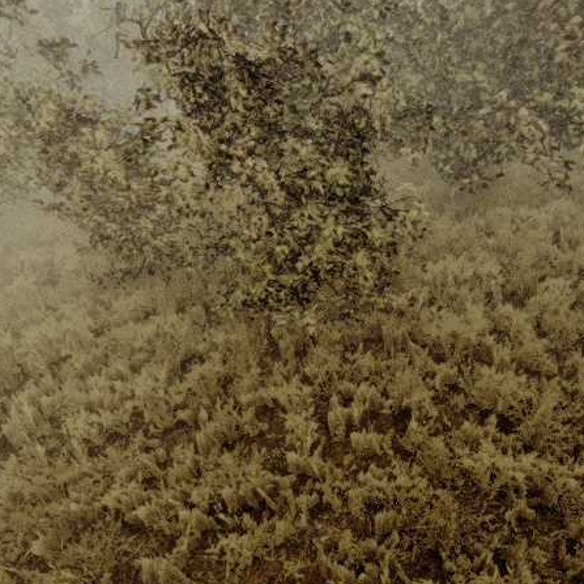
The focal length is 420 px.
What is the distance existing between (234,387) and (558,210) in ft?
20.0

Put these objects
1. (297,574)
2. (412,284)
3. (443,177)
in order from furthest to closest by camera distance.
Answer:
1. (443,177)
2. (412,284)
3. (297,574)

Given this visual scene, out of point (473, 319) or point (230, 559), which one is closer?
point (230, 559)

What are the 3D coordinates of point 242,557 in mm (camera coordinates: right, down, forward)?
(-407, 2214, 3530)

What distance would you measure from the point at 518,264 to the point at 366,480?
381cm

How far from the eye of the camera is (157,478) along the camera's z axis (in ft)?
14.4

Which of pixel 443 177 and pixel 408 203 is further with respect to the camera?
pixel 408 203

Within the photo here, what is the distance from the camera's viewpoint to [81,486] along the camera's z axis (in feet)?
13.6

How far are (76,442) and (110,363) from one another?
147cm

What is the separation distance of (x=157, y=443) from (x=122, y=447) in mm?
378

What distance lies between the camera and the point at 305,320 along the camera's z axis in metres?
4.33

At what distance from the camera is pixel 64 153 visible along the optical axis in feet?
15.3

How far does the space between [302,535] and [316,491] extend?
41cm

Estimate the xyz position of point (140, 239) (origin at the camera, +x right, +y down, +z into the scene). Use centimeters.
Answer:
(-227, -79, 640)

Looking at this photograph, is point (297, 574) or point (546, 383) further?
point (546, 383)

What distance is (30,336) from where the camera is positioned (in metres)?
5.69

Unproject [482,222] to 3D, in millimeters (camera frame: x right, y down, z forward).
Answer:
(3320, -1204, 7114)

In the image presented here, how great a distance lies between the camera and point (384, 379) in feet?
15.0

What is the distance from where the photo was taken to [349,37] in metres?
4.24

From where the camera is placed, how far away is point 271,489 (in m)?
4.07

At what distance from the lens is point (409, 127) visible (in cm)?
713

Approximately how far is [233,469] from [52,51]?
16.1 ft

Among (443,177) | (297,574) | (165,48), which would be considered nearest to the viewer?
(297,574)
